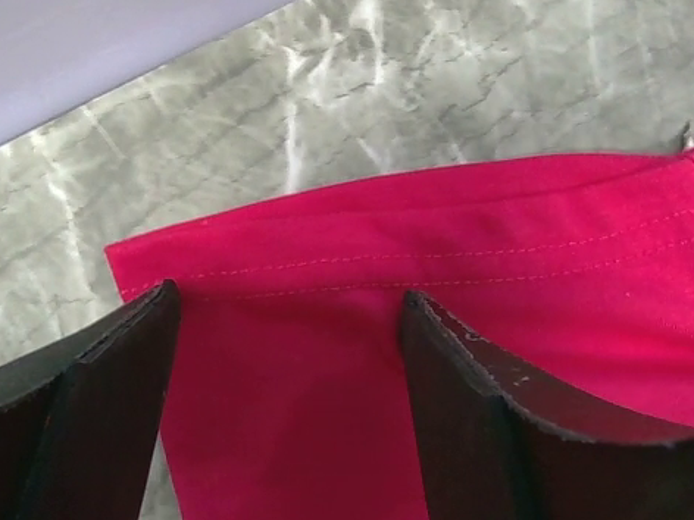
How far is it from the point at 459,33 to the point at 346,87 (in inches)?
1.41

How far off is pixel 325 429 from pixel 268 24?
0.11 m

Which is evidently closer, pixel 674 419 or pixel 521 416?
pixel 521 416

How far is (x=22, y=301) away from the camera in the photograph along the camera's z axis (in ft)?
0.50

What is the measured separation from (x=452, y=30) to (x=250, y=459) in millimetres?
130

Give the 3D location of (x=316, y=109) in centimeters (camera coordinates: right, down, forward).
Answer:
(-0.8, -4.2, 15.9)

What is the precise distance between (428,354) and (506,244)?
0.05 m

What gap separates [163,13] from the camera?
159mm

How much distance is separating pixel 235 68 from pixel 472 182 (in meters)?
0.07

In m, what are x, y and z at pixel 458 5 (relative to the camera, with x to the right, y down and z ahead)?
(0.032, -0.073, 0.162)

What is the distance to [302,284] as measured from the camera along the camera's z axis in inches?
6.01

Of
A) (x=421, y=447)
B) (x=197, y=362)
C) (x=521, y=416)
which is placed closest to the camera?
(x=521, y=416)

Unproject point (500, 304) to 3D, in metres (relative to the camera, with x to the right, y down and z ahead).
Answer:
(0.040, 0.012, 0.155)

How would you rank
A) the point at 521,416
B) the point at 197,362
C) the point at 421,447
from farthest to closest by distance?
1. the point at 197,362
2. the point at 421,447
3. the point at 521,416

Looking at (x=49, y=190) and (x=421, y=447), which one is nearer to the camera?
(x=421, y=447)

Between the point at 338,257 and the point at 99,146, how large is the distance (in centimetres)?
7.4

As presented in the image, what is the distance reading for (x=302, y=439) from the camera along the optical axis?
6.03 inches

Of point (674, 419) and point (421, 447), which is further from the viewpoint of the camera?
point (674, 419)

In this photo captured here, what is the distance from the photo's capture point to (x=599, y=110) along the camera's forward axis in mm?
162

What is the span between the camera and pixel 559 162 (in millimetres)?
159

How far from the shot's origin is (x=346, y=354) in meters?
0.15

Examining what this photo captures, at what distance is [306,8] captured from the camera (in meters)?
0.16

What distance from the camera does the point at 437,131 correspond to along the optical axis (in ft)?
0.52
